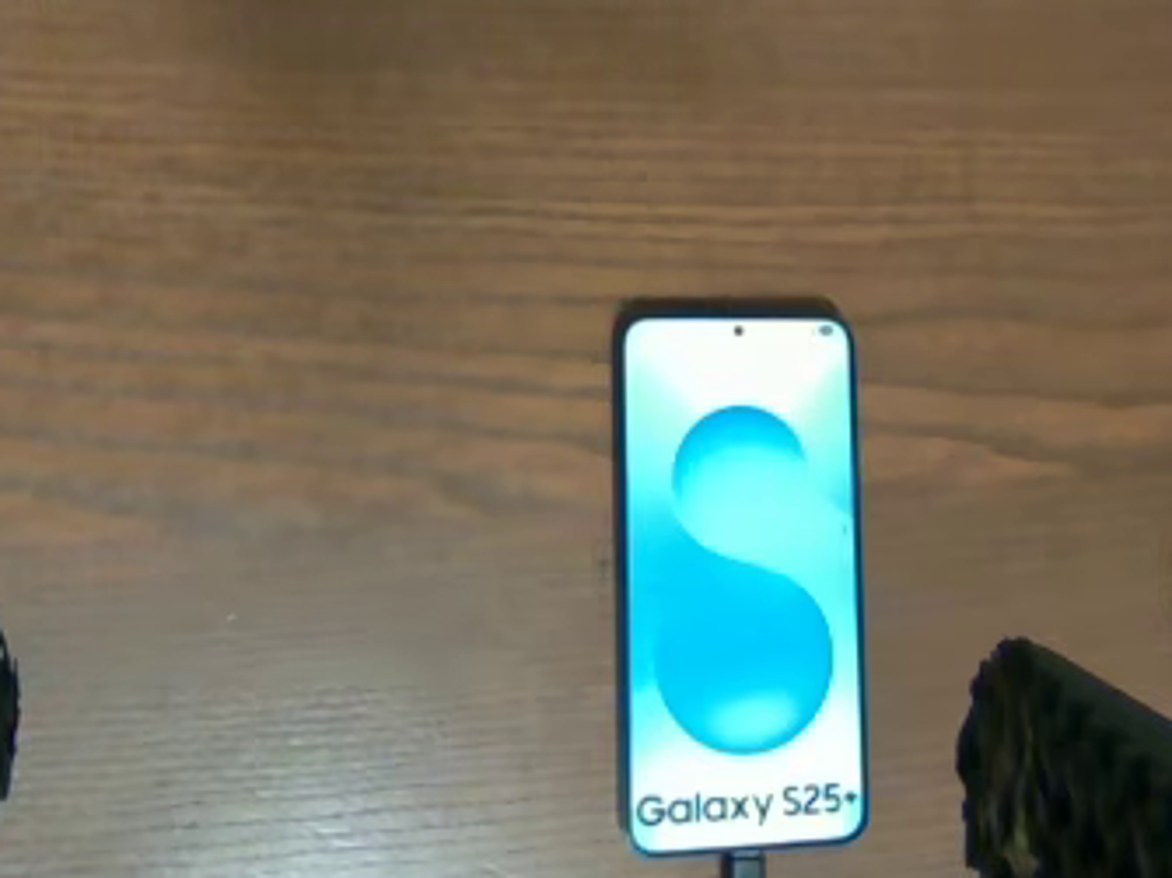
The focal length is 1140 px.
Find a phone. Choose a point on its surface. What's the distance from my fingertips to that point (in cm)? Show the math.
Where the fingertips would meet: at (475, 712), depth ~ 9.5 cm
Phone: at (732, 365), depth ~ 34.3 cm
Ahead = object depth - fingertip depth = 34.3 - 9.5 = 24.8 cm
Right of the fingertips ~ 7.5 cm
Down from the fingertips ~ -1.7 cm
Straight-line distance = sqrt(ahead**2 + right**2 + down**2) = sqrt(24.8**2 + 7.5**2 + (-1.7)**2) = 26.0 cm
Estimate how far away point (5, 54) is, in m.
0.32
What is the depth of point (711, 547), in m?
0.34
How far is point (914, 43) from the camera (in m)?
0.37
